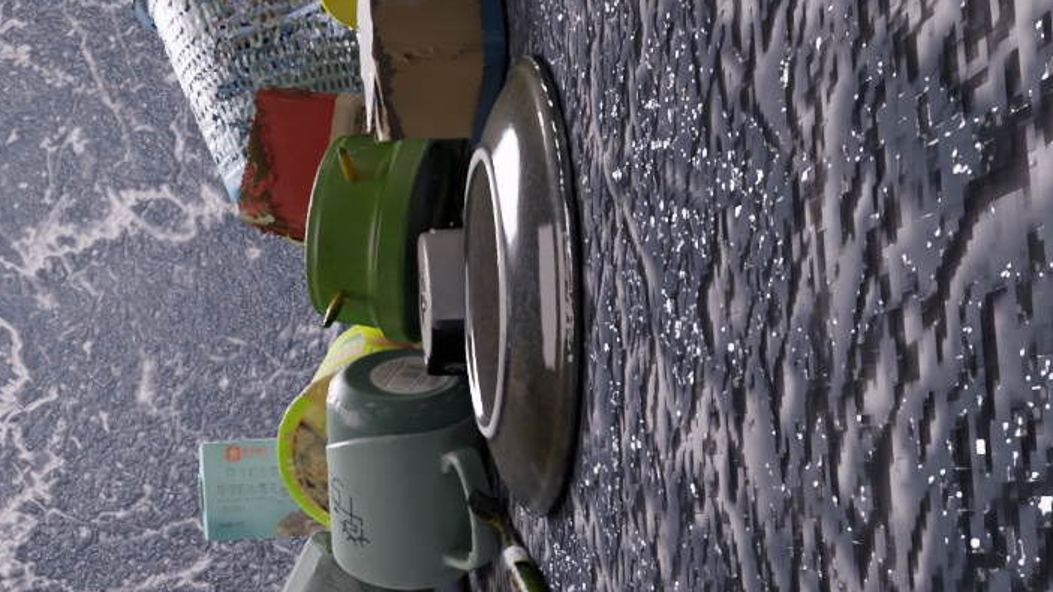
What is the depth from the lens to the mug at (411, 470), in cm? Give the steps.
Opposite edges: (411, 348), (411, 591)
Actual size parallel to the image plane ~ 12.6 cm
Size in pixels = 591 - 348 = 243 px
Focal length ~ 1370 px
Depth = focal length * actual size / size in pixels = 1370 * 12.6 / 243 = 71.0 cm
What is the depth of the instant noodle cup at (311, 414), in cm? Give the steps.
Opposite edges: (372, 327), (298, 507)
Actual size parallel to the image plane ~ 12.1 cm
Size in pixels = sqrt((372 - 298)**2 + (507 - 327)**2) = 195 px
Depth = focal length * actual size / size in pixels = 1370 * 12.1 / 195 = 85.0 cm
